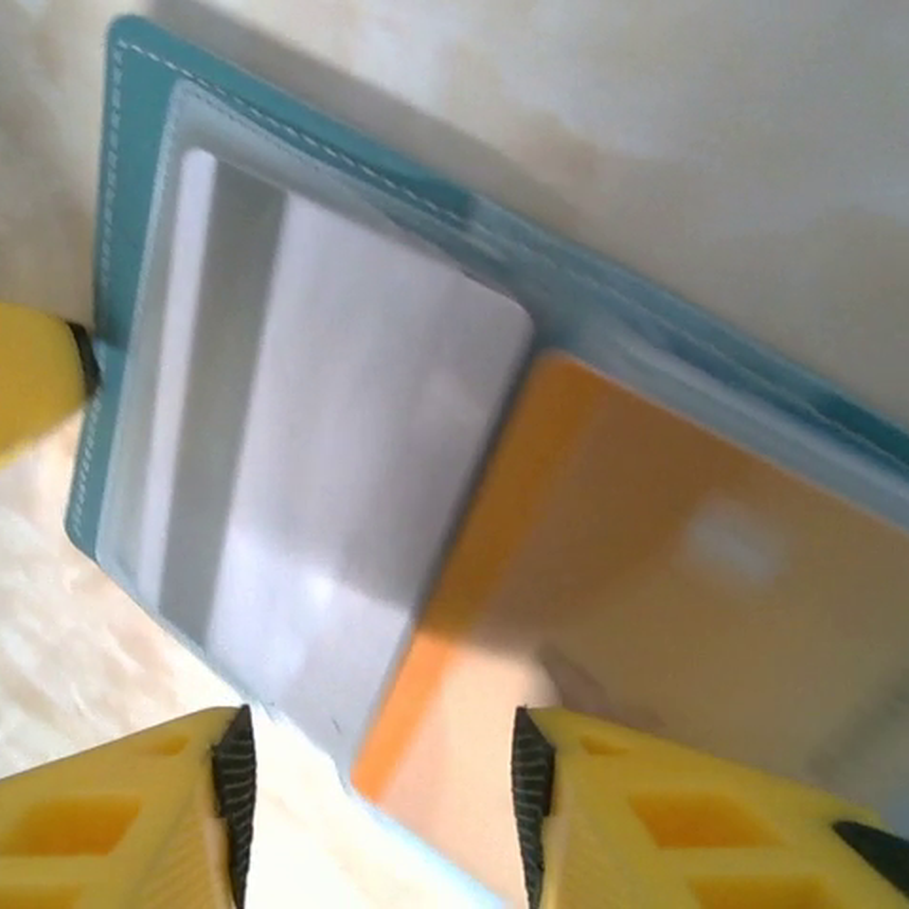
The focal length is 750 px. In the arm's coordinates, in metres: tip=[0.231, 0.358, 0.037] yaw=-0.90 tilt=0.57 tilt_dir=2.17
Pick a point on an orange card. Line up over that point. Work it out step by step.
Orange card: at (684, 588)
Going straight down, the gripper lands at: (459, 657)
Gap right in the picture ≈ 0.029 m
Gap up in the picture ≈ 0.020 m
Picture right, in the arm's axes = (cos(yaw), sin(yaw)) = (cos(-0.90), sin(-0.90)) = (0.622, -0.783)
Picture up, in the arm's axes = (-sin(yaw), cos(yaw)) = (0.783, 0.622)
Move = gap right × picture right + gap up × picture up = 0.029 × (0.622, -0.783) + 0.020 × (0.783, 0.622) = (0.034, -0.010) m
New position = tip + move = (0.231, 0.358) + (0.034, -0.010) = (0.265, 0.348) m
Length of the move = √(0.034² + (-0.010)²) = 0.035 m
Lined up before the move (within 0.02 m)? 0.035 ≥ 0.02, so no
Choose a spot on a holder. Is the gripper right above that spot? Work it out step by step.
Holder: at (131, 230)
Going straight down, the gripper lands at: (459, 657)
Gap right in the picture ≈ -0.061 m
Gap up in the picture ≈ 0.056 m
Picture right, in the arm's axes = (cos(yaw), sin(yaw)) = (cos(-0.90), sin(-0.90)) = (0.622, -0.783)
Picture up, in the arm's axes = (-sin(yaw), cos(yaw)) = (0.783, 0.622)
Move = gap right × picture right + gap up × picture up = -0.061 × (0.622, -0.783) + 0.056 × (0.783, 0.622) = (0.006, 0.083) m
New position = tip + move = (0.231, 0.358) + (0.006, 0.083) = (0.237, 0.441) m
Length of the move = √(0.006² + 0.083²) = 0.083 m
Lined up (within 0.02 m)? 0.083 ≥ 0.02, so no
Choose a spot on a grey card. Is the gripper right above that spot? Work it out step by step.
Grey card: at (343, 417)
Going straight down, the gripper lands at: (459, 657)
Gap right in the picture ≈ -0.020 m
Gap up in the picture ≈ 0.033 m
Picture right, in the arm's axes = (cos(yaw), sin(yaw)) = (cos(-0.90), sin(-0.90)) = (0.622, -0.783)
Picture up, in the arm's axes = (-sin(yaw), cos(yaw)) = (0.783, 0.622)
Move = gap right × picture right + gap up × picture up = -0.020 × (0.622, -0.783) + 0.033 × (0.783, 0.622) = (0.013, 0.036) m
New position = tip + move = (0.231, 0.358) + (0.013, 0.036) = (0.244, 0.394) m
Length of the move = √(0.013² + 0.036²) = 0.038 m
Lined up (within 0.02 m)? 0.038 ≥ 0.02, so no
